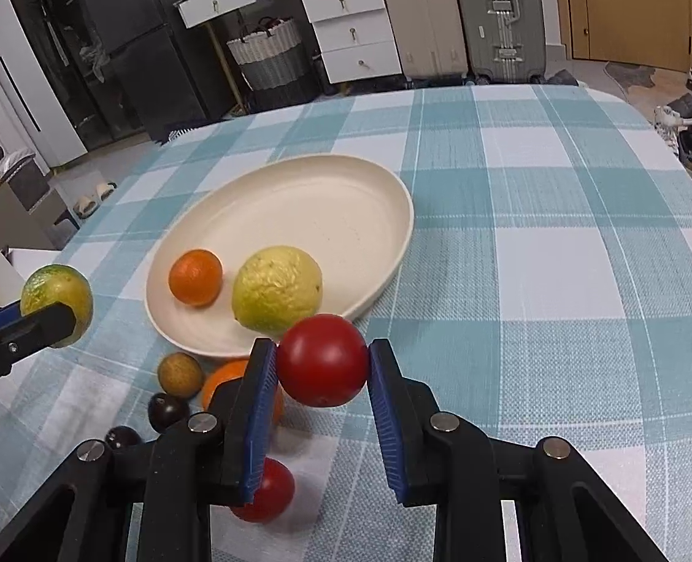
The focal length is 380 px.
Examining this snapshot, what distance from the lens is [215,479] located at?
63 millimetres

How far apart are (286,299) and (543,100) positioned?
365mm

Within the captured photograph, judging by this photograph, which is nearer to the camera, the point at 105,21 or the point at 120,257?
the point at 120,257

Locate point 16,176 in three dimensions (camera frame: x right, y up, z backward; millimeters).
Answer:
(-1432, 438, -1123)

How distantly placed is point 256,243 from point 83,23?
2.511 metres

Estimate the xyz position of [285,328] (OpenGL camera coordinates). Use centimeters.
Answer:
(-3.2, -2.5, -19.5)

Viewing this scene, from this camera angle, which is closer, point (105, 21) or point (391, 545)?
point (391, 545)

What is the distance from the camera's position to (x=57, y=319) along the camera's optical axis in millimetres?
151

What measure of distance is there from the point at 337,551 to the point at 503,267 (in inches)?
6.98

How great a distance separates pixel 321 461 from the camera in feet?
0.538

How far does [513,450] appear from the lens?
0.073 metres

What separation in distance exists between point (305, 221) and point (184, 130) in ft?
6.735

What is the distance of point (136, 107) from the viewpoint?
187.3cm

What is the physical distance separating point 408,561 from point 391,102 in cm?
44.5

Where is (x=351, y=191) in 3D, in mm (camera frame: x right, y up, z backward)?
(5, 70, -292)

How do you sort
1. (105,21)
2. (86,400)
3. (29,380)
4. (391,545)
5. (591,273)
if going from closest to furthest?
1. (391,545)
2. (591,273)
3. (86,400)
4. (29,380)
5. (105,21)

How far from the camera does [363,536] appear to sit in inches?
5.29

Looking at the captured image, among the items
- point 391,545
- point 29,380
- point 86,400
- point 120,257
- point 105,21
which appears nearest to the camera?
point 391,545

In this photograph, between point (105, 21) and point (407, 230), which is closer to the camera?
point (407, 230)

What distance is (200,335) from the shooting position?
228 mm

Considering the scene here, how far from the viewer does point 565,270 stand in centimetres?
19.9

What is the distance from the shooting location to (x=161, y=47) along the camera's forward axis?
1525mm

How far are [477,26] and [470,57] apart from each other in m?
0.149
